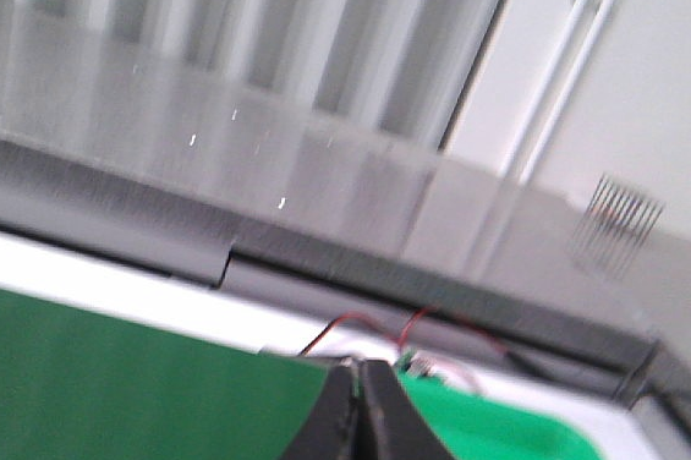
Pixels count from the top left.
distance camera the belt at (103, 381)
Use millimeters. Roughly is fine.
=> 335 millimeters
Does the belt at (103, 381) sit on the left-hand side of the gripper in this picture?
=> yes
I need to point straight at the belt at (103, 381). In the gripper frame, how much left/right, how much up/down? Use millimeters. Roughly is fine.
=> 143 millimeters to the left, 117 millimeters down
